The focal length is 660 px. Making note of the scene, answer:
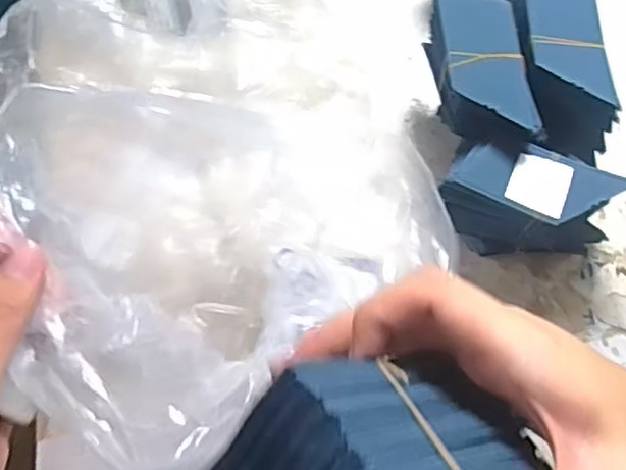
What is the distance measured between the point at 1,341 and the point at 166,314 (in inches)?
10.12

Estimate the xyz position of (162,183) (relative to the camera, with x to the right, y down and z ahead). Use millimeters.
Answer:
(-122, -46, 567)

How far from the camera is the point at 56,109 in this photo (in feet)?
1.850

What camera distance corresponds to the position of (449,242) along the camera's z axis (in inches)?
20.70

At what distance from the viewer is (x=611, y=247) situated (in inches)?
20.09

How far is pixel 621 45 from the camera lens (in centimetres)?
54.3

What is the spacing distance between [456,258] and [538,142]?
13.1 centimetres

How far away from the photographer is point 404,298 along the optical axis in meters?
0.244

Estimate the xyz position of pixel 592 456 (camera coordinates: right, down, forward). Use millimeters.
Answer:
(95, 74, 224)

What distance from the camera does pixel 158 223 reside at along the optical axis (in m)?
0.557

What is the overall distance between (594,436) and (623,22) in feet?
1.473

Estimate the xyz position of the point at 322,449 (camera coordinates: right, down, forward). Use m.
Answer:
(0.004, 0.064, 0.214)

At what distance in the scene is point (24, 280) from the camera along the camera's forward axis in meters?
0.289

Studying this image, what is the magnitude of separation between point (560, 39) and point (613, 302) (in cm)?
22.1

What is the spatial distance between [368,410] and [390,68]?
0.404m

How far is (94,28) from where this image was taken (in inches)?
21.02

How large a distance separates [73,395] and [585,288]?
37.6 cm

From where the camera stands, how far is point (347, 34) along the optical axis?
0.584 metres
